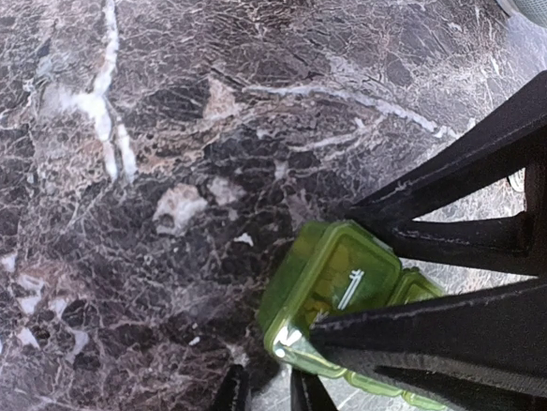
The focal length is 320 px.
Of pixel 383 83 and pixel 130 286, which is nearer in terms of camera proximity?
pixel 130 286

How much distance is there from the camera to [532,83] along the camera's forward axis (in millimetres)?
63

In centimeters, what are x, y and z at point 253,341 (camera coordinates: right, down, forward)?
(-0.6, 4.4, 9.8)

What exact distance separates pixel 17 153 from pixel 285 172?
8.6 centimetres

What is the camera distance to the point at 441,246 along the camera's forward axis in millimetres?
93

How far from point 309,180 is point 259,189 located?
0.02 meters

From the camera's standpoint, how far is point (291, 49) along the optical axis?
0.362 feet

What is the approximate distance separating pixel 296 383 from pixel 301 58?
0.354ft

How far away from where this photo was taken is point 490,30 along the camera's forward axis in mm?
180

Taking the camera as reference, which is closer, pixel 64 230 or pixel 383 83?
pixel 64 230

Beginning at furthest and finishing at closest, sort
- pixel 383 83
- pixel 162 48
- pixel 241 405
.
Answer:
pixel 383 83 → pixel 162 48 → pixel 241 405

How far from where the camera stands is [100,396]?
0.254 feet

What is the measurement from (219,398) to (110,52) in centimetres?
10.6

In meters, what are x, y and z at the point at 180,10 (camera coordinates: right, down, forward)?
(-0.032, -0.068, 0.095)

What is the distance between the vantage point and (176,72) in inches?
3.68

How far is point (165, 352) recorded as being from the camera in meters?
0.09

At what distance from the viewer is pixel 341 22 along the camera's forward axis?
121 millimetres

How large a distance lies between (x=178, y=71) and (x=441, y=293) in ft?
0.36

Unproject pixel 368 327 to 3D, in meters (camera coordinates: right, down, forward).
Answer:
(0.020, 0.025, 0.061)

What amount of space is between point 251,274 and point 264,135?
0.04 m

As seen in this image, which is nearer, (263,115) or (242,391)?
(242,391)

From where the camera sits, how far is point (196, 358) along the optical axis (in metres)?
0.09

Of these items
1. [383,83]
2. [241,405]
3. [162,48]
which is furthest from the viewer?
[383,83]
